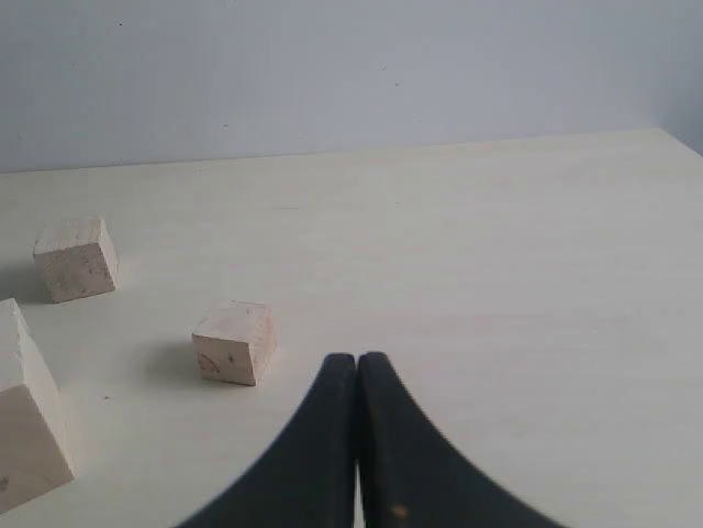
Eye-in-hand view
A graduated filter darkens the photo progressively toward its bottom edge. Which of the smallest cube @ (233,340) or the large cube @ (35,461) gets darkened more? The large cube
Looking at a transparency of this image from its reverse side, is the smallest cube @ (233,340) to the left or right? Right
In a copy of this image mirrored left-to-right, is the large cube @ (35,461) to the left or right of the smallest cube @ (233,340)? Right
